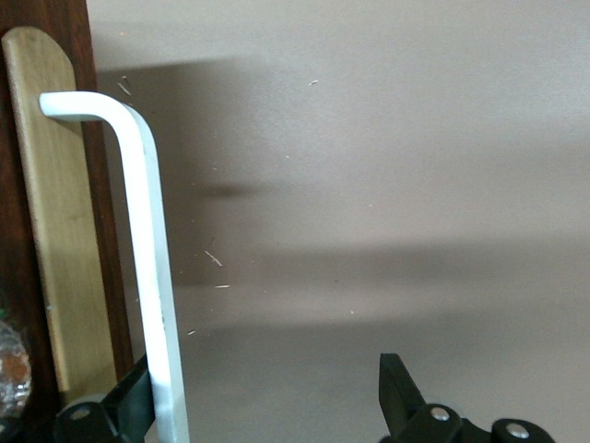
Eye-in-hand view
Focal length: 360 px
Question: How far back from the lens is the surface at <383, 150>?
Answer: Roughly 26.3 centimeters

Question: How far back from the lens is the surface at <156, 322>?
Answer: Roughly 12.4 centimeters

Question: How far back from the lens is the handle @ <152, 268>?
Answer: Roughly 12.2 centimeters

Question: How far back from the lens is the surface at <109, 189>?
Answer: Roughly 16.2 centimeters

